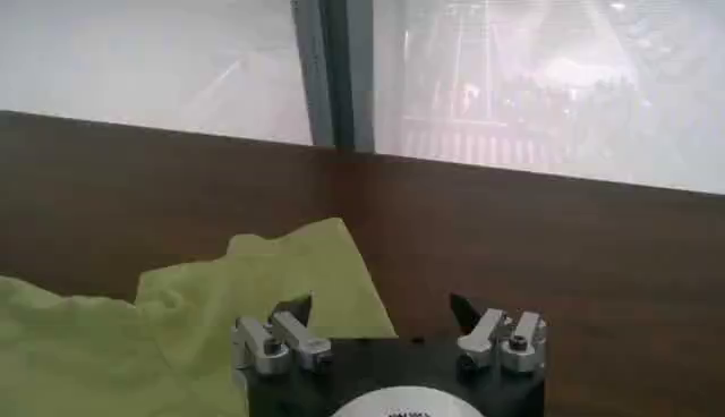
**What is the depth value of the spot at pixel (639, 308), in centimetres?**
About 24.5 centimetres

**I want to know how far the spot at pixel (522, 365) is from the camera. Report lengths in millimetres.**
About 126 millimetres

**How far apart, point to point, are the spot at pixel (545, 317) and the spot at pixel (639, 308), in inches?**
About 2.5 inches

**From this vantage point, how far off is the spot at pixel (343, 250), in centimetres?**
About 28.7 centimetres

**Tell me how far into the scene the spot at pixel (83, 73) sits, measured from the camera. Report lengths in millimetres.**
About 589 millimetres

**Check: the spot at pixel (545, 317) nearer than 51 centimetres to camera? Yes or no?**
Yes

